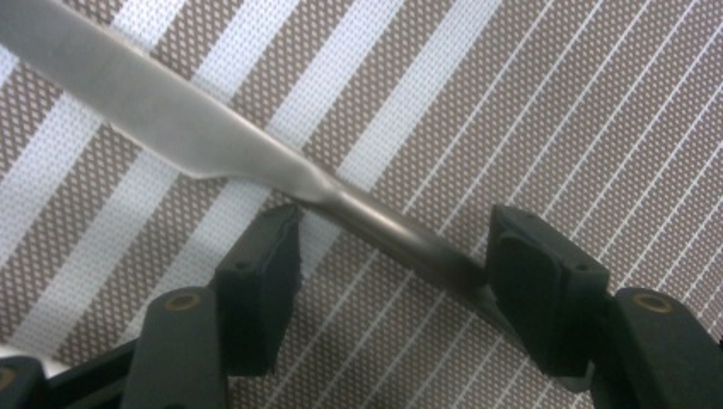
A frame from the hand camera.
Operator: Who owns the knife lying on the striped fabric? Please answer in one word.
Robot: Unknown
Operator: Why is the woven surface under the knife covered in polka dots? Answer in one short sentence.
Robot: It actually has light stripes on a brownish-grey weave, not polka dots.
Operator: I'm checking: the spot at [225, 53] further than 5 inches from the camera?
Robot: nope
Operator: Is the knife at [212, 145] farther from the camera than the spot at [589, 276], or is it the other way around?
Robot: the knife at [212, 145]
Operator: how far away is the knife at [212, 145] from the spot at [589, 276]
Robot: approx. 3.8 inches
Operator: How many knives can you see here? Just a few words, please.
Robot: Just one knife
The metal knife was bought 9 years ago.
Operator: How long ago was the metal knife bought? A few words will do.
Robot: 9 years ago
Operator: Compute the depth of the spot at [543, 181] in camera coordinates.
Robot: approx. 4.8 inches
